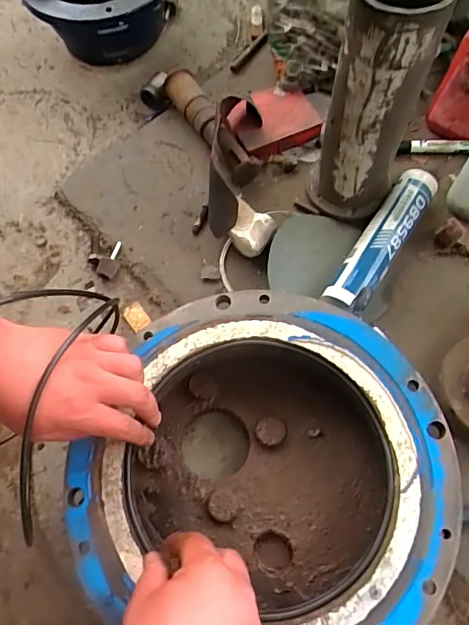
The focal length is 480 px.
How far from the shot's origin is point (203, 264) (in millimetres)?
647

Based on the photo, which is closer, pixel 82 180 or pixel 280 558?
pixel 280 558

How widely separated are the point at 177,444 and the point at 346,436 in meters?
0.187

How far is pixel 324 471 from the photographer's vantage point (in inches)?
20.50

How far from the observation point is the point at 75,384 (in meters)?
0.400

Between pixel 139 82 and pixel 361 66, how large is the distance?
0.440m

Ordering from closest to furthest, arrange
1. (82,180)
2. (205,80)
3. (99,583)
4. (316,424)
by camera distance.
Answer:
(99,583), (316,424), (82,180), (205,80)

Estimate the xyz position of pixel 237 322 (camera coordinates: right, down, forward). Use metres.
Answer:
(0.002, 0.010, 0.514)

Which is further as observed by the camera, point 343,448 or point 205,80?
point 205,80

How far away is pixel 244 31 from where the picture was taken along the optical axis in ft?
2.716

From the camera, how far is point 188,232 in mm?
673

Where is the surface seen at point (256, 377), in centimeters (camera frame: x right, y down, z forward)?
(2.5, 7.6, 56.6)

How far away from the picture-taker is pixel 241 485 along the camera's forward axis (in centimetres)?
51.5

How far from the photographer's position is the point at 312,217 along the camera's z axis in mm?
657

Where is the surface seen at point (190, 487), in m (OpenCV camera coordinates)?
(-0.048, 0.187, 0.516)

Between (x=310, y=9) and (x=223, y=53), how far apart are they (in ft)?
0.578

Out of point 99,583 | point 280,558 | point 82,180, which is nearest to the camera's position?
point 99,583

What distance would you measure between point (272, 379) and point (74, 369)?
0.242m

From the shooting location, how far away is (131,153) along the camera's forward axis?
2.377 ft

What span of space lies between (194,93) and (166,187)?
156mm

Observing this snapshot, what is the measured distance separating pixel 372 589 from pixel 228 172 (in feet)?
1.733

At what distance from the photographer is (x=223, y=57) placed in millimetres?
804

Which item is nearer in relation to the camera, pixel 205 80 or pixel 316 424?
pixel 316 424
